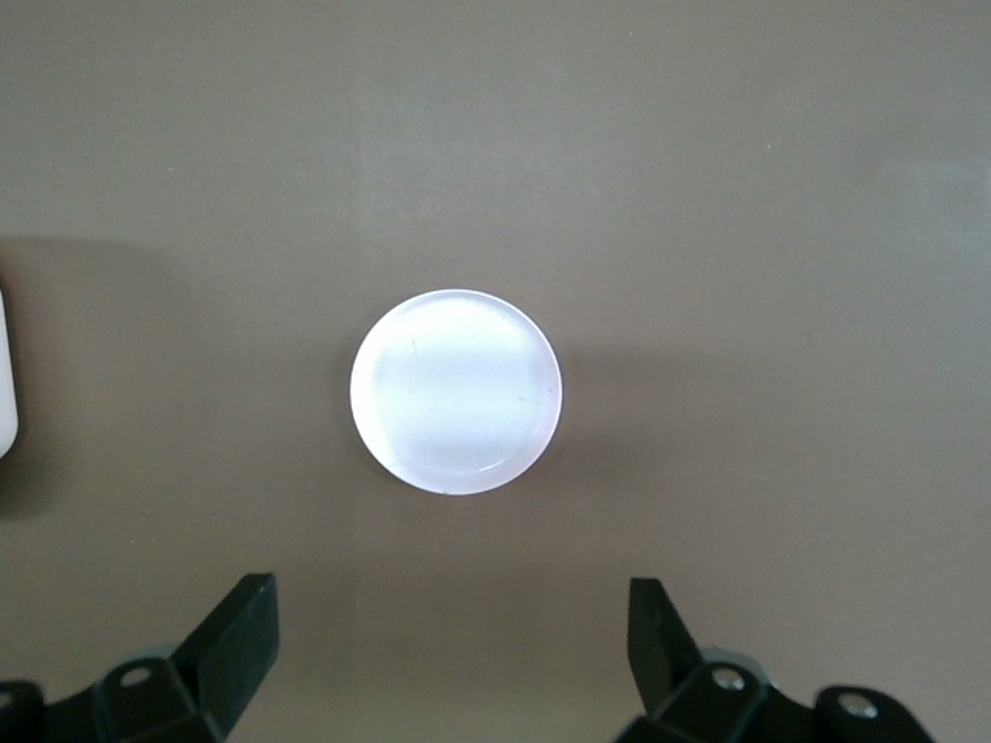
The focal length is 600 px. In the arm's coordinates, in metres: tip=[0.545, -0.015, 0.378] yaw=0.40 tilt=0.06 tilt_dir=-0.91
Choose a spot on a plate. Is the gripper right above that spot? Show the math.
Plate: at (456, 375)
Where the gripper would land: (477, 369)
Gap right in the image ≈ -0.020 m
Gap up in the image ≈ -0.006 m
Image right, in the arm's axes = (cos(yaw), sin(yaw)) = (cos(0.40), sin(0.40)) = (0.921, 0.389)
Image up, in the arm's axes = (-sin(yaw), cos(yaw)) = (-0.389, 0.921)
Move = gap right · image right + gap up · image up = -0.020 · (0.921, 0.389) + (-0.006) · (-0.389, 0.921) = (-0.016, -0.013) m
New position = tip + move = (0.545, -0.015) + (-0.016, -0.013) = (0.529, -0.028) m
Length of the move = √((-0.016)² + (-0.013)²) = 0.021 m
Lined up (within 0.02 m)? 0.021 ≥ 0.02, so no
